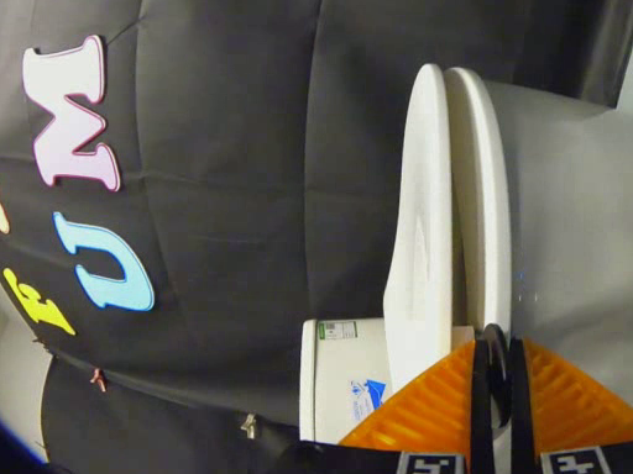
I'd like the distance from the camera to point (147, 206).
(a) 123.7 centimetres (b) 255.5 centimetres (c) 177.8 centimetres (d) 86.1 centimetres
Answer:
d
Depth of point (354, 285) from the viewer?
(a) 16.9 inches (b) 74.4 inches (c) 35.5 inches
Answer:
c
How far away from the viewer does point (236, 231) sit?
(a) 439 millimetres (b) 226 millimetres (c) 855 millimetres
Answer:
c
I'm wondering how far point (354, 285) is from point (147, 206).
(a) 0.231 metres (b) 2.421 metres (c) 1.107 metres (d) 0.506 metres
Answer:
d
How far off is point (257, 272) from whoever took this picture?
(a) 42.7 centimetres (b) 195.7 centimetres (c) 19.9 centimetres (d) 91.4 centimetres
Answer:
d
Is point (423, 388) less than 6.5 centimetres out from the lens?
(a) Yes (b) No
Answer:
b
